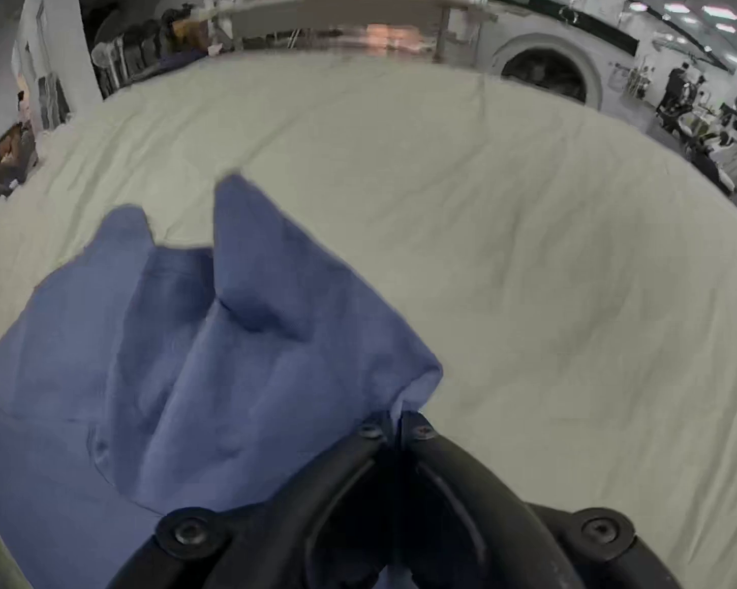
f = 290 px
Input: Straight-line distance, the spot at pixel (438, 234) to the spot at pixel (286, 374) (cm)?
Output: Approx. 12.6 cm.
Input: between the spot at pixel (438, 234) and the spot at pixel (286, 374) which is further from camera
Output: The spot at pixel (438, 234).
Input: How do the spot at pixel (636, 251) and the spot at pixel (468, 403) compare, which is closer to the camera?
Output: The spot at pixel (468, 403).
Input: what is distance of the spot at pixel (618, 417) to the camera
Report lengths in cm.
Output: Approx. 11.1 cm.
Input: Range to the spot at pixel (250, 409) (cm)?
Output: Approx. 11.2 cm.
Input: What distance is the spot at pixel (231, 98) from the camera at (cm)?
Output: Approx. 33.6 cm.
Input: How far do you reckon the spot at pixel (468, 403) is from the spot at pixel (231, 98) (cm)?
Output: Approx. 47.5 cm.
